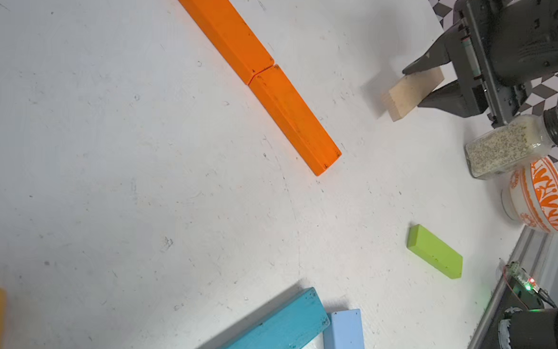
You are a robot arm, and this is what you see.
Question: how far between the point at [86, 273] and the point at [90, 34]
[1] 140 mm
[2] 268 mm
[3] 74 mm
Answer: [1] 140 mm

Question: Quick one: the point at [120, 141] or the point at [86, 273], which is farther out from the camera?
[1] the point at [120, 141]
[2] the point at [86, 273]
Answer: [1] the point at [120, 141]

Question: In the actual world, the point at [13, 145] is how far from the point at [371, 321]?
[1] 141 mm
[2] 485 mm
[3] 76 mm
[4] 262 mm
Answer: [4] 262 mm

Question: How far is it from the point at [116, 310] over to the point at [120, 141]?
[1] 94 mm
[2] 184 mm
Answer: [1] 94 mm

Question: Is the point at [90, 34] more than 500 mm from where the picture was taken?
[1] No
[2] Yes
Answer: [1] No

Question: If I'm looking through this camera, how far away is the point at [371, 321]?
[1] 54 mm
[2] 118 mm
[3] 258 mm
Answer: [3] 258 mm

